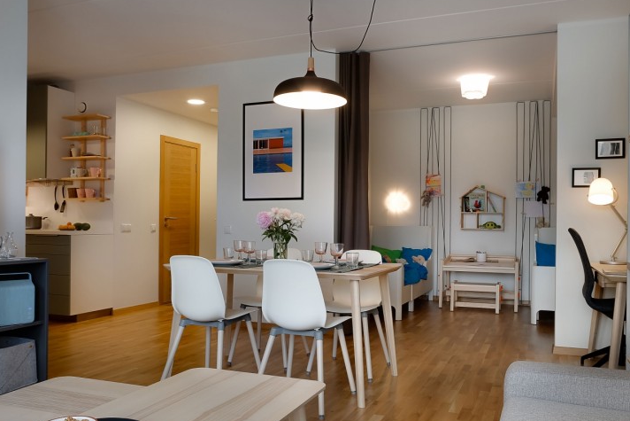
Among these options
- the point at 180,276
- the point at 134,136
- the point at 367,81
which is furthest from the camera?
the point at 134,136

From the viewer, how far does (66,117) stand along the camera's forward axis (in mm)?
6350

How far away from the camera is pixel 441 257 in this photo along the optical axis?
7.68 meters

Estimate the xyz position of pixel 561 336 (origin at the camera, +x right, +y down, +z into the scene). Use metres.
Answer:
(1.99, 1.02, 4.46)

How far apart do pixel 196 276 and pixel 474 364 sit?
2.13 m

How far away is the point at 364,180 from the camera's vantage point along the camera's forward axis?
5.29 meters

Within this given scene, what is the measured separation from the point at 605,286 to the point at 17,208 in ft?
13.2

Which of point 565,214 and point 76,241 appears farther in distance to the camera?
point 76,241

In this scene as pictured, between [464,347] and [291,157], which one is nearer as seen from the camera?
[464,347]

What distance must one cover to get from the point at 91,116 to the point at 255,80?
6.51 ft

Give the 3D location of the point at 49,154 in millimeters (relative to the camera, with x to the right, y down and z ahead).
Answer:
(-2950, -615, 6290)

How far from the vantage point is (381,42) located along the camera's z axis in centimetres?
507

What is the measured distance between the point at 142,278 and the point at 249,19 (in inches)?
141

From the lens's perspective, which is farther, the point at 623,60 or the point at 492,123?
the point at 492,123

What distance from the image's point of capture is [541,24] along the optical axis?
453 centimetres

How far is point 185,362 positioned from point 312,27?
2.87 meters

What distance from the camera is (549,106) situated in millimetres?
7164

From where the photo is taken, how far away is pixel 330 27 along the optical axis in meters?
4.70

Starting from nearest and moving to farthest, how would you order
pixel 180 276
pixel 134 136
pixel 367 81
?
pixel 180 276 < pixel 367 81 < pixel 134 136

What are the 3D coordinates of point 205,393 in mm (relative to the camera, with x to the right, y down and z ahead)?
(-356, 595, 1812)

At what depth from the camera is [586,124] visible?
4.49 m

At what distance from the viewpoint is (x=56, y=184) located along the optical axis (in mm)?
6541

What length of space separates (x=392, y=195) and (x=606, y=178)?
3.81m
